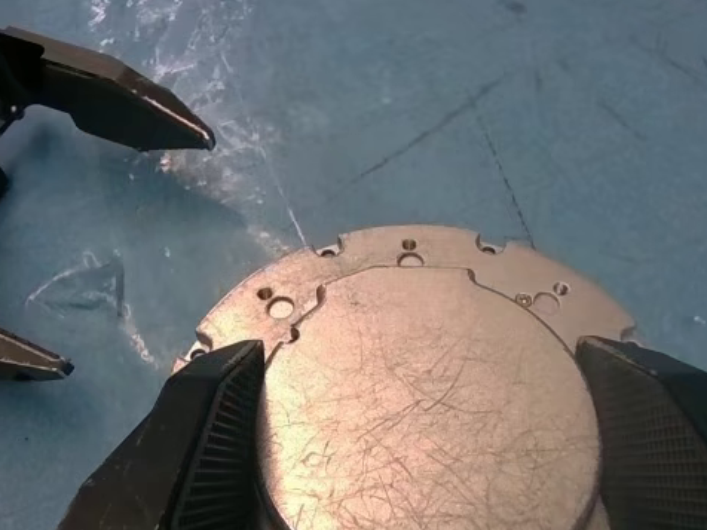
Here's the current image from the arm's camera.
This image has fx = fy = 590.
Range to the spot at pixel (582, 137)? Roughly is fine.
around 19 centimetres
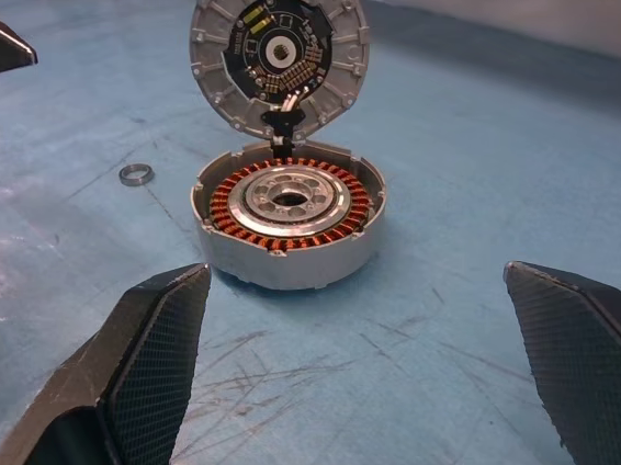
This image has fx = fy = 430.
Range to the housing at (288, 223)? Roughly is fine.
around 21 centimetres
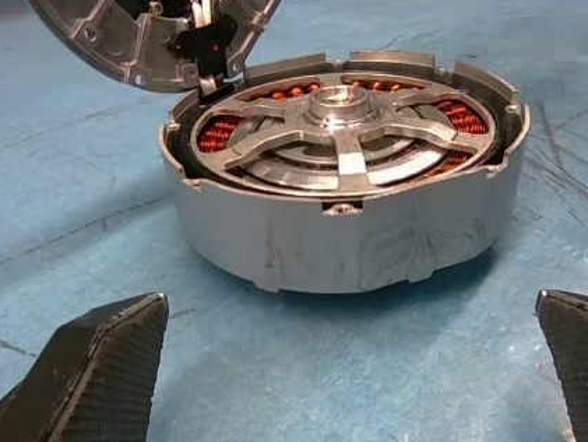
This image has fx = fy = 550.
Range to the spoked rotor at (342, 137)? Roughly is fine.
around 14 centimetres
